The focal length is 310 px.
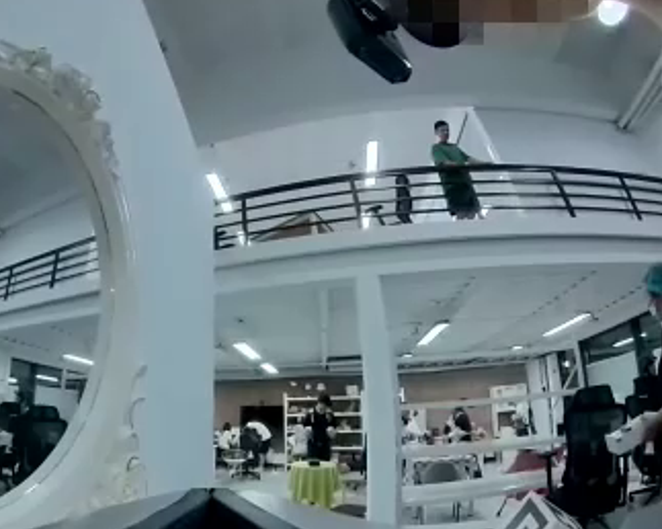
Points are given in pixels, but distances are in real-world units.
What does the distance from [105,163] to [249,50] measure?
4.122m

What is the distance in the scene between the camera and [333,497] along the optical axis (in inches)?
117.00

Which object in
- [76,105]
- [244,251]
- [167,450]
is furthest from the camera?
[244,251]

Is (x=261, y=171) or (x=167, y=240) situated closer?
(x=167, y=240)

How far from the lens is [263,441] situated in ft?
15.895

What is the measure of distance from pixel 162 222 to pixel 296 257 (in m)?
2.484

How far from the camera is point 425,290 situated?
3708mm

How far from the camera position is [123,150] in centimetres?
51.7

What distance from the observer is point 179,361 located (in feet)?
2.192

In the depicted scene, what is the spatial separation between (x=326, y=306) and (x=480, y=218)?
2.018 metres

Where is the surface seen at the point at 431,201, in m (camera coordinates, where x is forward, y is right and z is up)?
(3.882, 1.175, 0.730)

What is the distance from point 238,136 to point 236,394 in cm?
474.8

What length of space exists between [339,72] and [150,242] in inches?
169.20

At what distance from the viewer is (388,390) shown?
8.559ft

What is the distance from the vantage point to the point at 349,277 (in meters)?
3.110

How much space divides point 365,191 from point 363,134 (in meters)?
1.463

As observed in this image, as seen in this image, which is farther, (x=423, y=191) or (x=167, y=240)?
(x=423, y=191)

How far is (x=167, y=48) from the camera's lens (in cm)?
333.6

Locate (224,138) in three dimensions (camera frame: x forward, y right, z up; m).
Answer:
(4.362, -1.425, 1.901)

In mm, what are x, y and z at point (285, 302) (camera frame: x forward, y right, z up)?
(3430, -480, -411)

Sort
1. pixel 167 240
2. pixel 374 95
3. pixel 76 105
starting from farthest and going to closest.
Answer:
pixel 374 95 → pixel 167 240 → pixel 76 105

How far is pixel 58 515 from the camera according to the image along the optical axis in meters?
0.190
